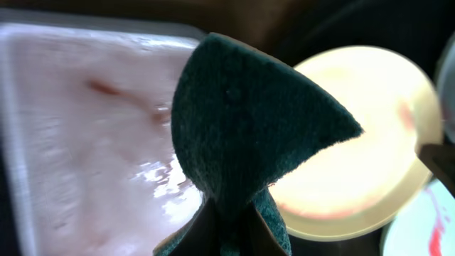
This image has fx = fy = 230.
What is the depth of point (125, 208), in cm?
23.2
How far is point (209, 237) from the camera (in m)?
0.063
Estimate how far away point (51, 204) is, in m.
0.227
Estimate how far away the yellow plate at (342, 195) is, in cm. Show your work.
Actual span: about 18.4 cm
Edges: (339, 240), (380, 48)
Apparent span = sqrt((380 - 339)^2 + (240 - 48)^2) = 196 px
Distance = focal length * actual span / apparent span = 230 * 18.4 / 196 = 21.6 cm
